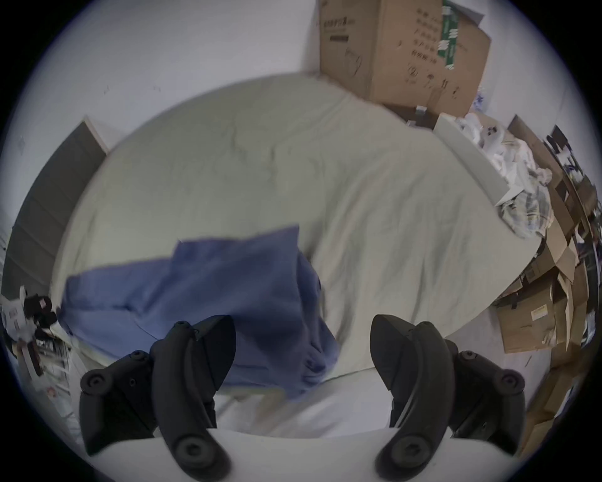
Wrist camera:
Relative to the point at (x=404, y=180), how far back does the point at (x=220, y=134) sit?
~10.0 centimeters
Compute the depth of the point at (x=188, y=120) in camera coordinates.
~45.0 centimeters
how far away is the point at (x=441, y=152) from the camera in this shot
~30.3 centimeters
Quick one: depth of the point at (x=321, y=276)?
~19.4 centimeters
